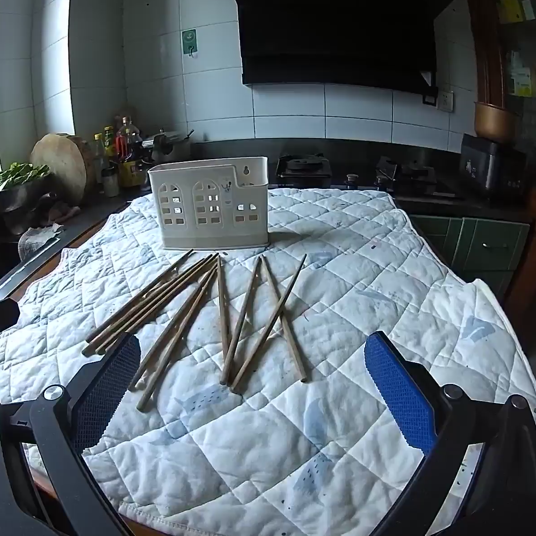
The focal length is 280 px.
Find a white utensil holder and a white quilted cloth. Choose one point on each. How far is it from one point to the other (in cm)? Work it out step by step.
White utensil holder: at (211, 205), depth ≈ 43.3 cm
White quilted cloth: at (287, 457), depth ≈ 16.7 cm
Difference in the image plane ≈ 24.8 cm
Depth difference = 43.3 - 16.7 = 26.6 cm
Total distance = √(difference in the image plane² + depth difference²) = √(24.8² + 26.6²) = 36.4 cm
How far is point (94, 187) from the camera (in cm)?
87.4
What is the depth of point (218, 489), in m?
0.146
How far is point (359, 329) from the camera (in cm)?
28.7
